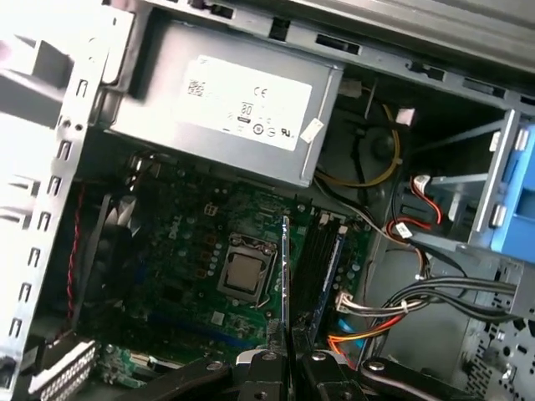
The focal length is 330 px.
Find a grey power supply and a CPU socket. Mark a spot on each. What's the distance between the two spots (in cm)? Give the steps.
Grey power supply: pixel (240, 102), depth ≈ 20.7 cm
CPU socket: pixel (249, 259), depth ≈ 34.7 cm
Gap in the image plane ≈ 12.1 cm
Depth gap = 34.7 - 20.7 = 14.0 cm
Total distance = √(gap in the image plane² + depth gap²) = √(12.1² + 14.0²) = 18.5 cm
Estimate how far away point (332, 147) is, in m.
0.359
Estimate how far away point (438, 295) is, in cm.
28.2
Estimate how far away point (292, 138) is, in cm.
20.7
